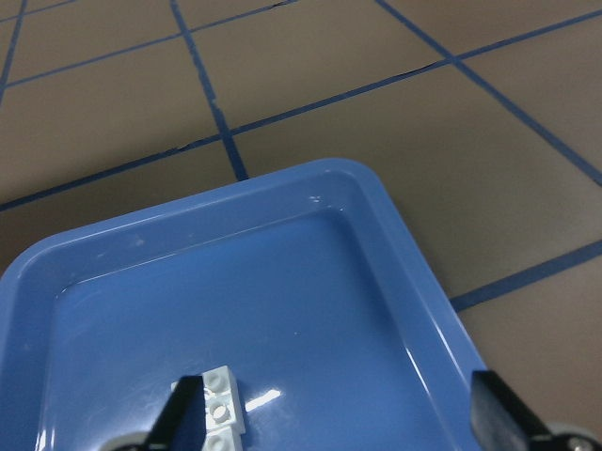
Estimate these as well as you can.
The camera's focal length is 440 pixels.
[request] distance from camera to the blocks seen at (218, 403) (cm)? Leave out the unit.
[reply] 23.3
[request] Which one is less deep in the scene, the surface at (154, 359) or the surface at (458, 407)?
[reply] surface at (458, 407)
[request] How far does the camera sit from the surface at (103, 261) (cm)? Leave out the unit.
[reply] 31.5
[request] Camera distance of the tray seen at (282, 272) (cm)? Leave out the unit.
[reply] 30.1
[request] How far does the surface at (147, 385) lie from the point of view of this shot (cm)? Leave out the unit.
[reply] 26.2
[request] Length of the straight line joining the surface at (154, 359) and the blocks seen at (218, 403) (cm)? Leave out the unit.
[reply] 6.2
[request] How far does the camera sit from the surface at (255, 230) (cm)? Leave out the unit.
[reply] 32.8
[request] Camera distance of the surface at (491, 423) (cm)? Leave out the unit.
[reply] 12.9
